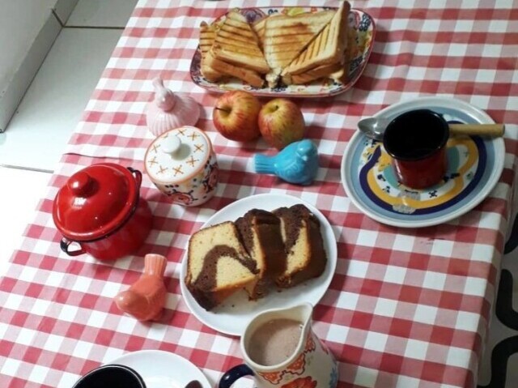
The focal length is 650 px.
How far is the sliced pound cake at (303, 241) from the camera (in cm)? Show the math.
Opposite edges: (297, 204), (298, 284)
Physical size ≈ 11.3 cm
Size in pixels = √((298 − 297)² + (284 − 204)²) = 80 px
Depth = focal length × physical size ÷ size in pixels = 650 × 11.3 ÷ 80 = 91.8 cm
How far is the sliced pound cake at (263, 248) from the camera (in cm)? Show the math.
Opposite edges: (252, 209), (264, 295)
Physical size ≈ 12.4 cm
Size in pixels = √((264 − 252)² + (295 − 209)²) = 87 px
Depth = focal length × physical size ÷ size in pixels = 650 × 12.4 ÷ 87 = 92.6 cm
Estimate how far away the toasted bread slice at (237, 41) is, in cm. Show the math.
Opposite edges: (235, 9), (261, 74)
Physical size ≈ 12.4 cm
Size in pixels = √((261 − 235)² + (74 − 9)²) = 70 px
Depth = focal length × physical size ÷ size in pixels = 650 × 12.4 ÷ 70 = 115.1 cm
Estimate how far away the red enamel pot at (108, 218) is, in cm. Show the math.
Opposite edges: (51, 214), (152, 214)
Physical size ≈ 15.3 cm
Size in pixels = 152 − 51 = 101 px
Depth = focal length × physical size ÷ size in pixels = 650 × 15.3 ÷ 101 = 98.5 cm
